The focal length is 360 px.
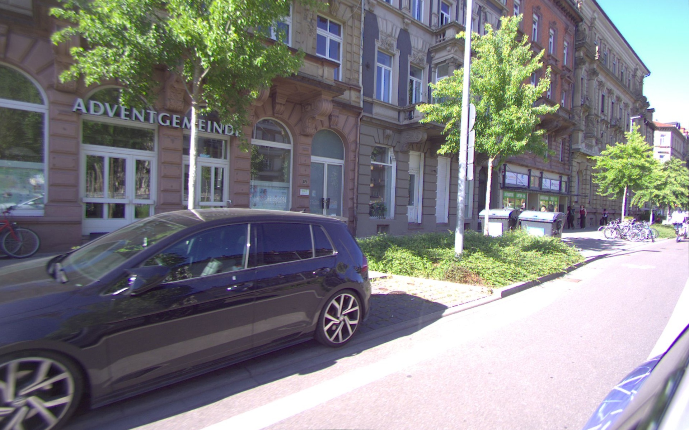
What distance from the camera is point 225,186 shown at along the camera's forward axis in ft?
36.8

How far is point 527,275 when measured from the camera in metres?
7.59

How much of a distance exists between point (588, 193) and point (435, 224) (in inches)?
735

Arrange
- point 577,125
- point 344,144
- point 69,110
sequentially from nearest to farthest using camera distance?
1. point 69,110
2. point 344,144
3. point 577,125

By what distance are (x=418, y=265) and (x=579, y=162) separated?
96.6ft

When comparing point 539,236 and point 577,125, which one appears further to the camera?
point 577,125

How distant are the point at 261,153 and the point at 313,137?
3.01 metres

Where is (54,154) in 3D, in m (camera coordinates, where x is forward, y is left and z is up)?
(8.22, 6.59, 1.25)

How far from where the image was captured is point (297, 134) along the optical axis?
40.9 ft

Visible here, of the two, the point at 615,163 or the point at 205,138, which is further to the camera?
the point at 615,163

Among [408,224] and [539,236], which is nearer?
[539,236]

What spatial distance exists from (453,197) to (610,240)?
801 cm

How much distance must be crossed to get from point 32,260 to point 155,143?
291 inches

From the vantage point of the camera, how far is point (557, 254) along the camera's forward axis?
9.44 meters

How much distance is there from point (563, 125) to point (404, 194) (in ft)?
60.8

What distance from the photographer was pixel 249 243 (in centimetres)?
330

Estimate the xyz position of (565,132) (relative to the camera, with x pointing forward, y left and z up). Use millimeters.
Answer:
(26895, -17031, 5731)

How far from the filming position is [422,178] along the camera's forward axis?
679 inches

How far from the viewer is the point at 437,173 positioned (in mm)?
18110

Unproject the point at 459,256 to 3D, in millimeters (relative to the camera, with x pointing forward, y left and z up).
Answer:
(7611, -2546, -942)

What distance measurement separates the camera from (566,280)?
806 centimetres

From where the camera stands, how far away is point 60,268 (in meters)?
2.85

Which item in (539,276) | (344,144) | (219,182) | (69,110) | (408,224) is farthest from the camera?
(408,224)
